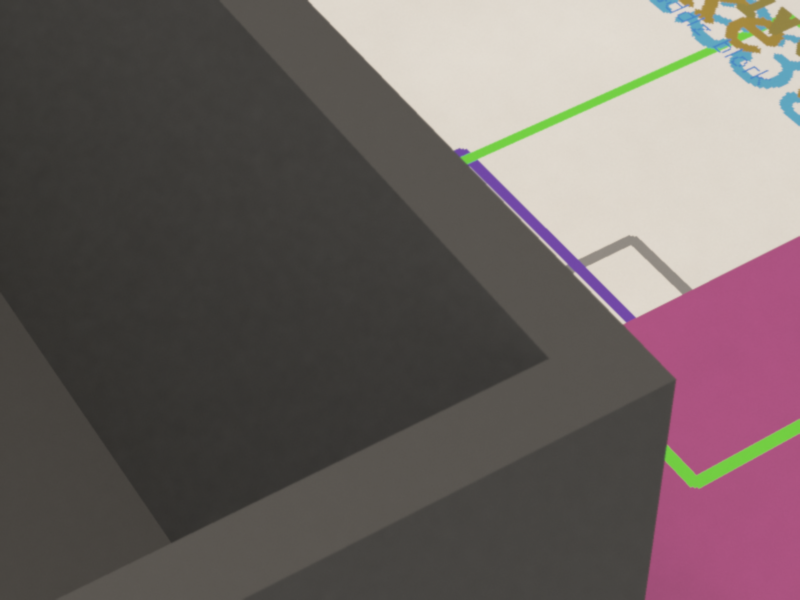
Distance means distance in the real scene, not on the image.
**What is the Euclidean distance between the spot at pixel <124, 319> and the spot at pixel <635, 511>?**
209mm

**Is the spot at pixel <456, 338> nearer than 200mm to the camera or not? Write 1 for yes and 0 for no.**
0

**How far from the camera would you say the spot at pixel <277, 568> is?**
249mm

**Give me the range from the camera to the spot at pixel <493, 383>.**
294mm

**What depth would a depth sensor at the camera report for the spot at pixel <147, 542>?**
521mm

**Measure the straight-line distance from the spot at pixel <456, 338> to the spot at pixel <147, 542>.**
242mm

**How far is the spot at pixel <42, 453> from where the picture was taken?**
543mm

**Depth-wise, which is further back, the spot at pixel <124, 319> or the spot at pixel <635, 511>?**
the spot at pixel <124, 319>

